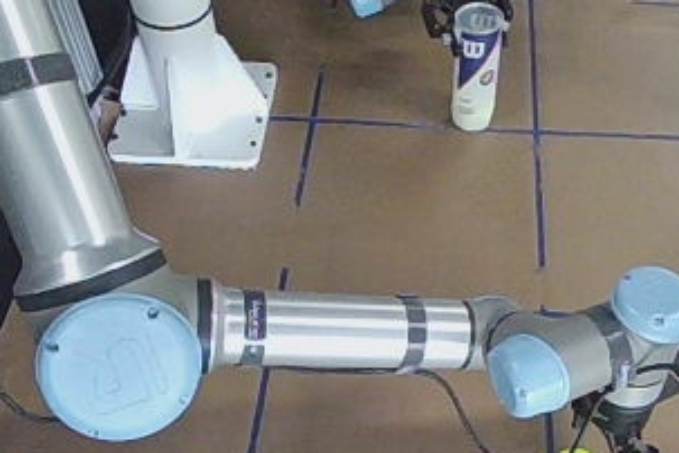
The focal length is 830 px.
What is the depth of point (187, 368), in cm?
62.2
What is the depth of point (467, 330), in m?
0.855
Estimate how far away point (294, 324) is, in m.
0.802
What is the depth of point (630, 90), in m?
1.534
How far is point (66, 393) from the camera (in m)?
0.600
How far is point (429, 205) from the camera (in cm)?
136.2
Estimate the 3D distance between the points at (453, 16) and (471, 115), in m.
0.170
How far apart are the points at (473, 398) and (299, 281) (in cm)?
32.7
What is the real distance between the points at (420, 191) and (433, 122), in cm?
17.8
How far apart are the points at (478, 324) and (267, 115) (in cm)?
77.3
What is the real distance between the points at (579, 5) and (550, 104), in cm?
32.4
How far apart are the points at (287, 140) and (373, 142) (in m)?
0.150
